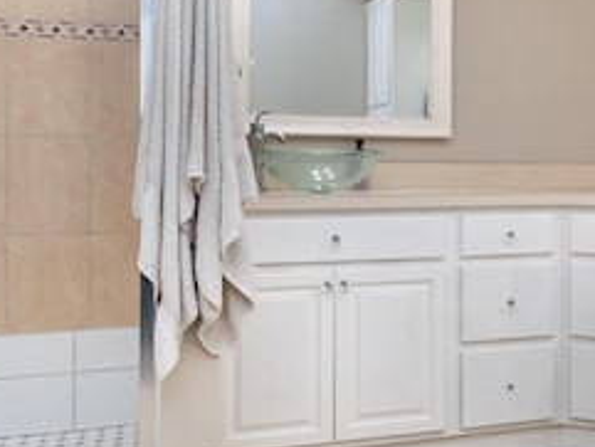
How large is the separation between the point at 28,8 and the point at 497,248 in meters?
1.82

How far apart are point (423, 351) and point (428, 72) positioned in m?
1.03

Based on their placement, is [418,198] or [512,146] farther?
[512,146]

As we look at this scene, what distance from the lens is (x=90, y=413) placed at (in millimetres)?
2954

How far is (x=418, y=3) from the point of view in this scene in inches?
108

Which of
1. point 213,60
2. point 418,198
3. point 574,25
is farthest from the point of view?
point 574,25

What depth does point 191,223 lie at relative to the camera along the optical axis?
1.74 meters

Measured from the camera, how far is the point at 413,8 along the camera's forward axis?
2.74m

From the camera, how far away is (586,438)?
2529mm

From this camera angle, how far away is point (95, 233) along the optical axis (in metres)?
2.90

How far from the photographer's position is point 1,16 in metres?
2.78

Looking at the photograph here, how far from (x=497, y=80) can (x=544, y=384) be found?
1.14 meters

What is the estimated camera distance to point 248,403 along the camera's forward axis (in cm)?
238

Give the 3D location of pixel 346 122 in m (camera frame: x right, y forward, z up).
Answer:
(0.19, 2.73, 0.37)

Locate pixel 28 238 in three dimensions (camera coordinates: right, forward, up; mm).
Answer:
(-903, 2880, -34)

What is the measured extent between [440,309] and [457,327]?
8cm

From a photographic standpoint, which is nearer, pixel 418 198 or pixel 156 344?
pixel 156 344

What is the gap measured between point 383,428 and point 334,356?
0.28m

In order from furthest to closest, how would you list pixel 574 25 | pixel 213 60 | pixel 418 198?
pixel 574 25 > pixel 418 198 > pixel 213 60

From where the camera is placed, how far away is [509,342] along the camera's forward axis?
2.46 m

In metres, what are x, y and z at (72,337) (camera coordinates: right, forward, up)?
(-0.76, 2.92, -0.38)

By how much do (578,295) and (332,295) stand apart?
82cm

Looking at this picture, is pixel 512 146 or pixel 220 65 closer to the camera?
pixel 220 65
